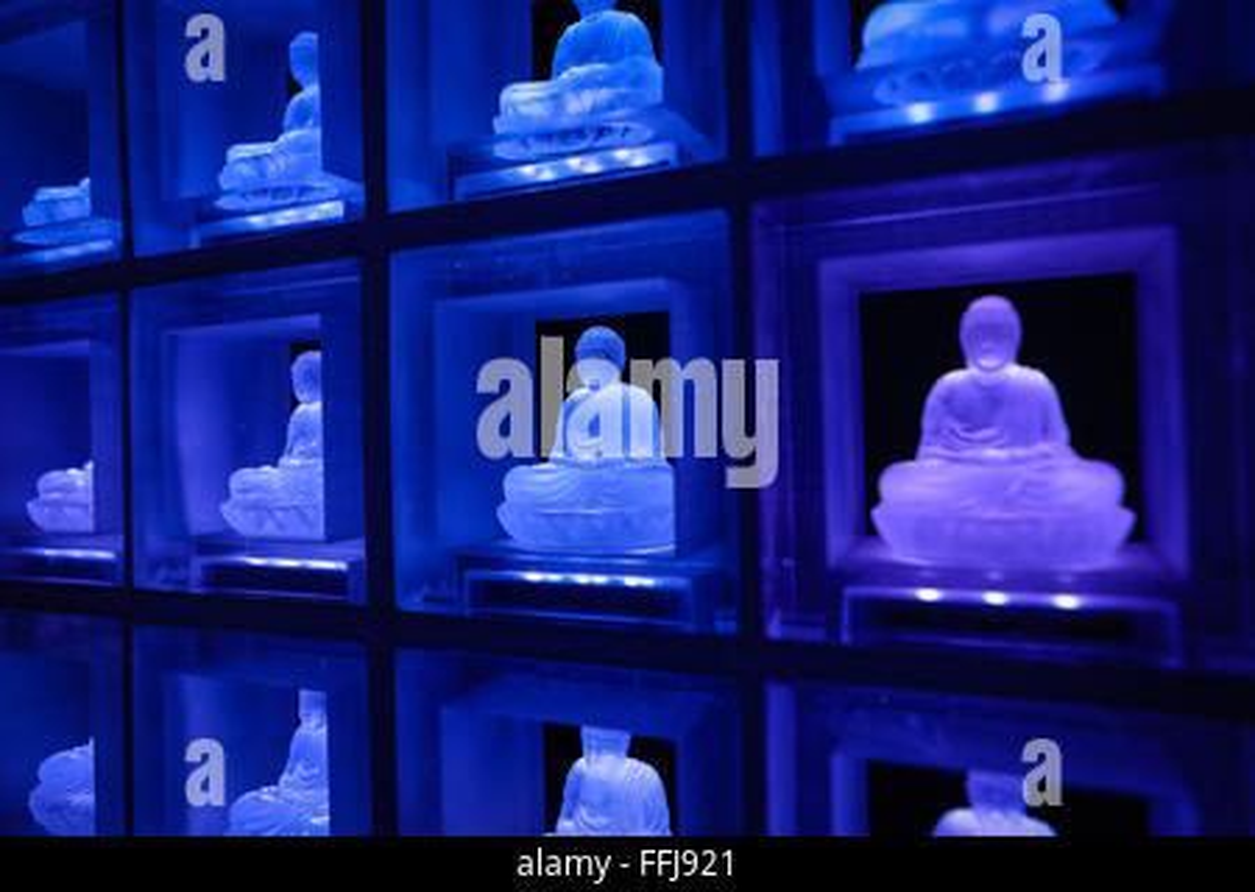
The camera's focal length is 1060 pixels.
Find the distance between the glass buddha statue at [999, 466] and the camera. [inches] Format: JSON -> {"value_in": 16.7}
How far from the surface at [182, 199] is the glass display niche at [1002, 408], in inches? Format: JSON -> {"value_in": 16.7}
Give the 3D distance separating the glass buddha statue at [999, 466] and the statue base at [1013, 609]. [inches] Format: JSON -> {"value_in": 2.3}
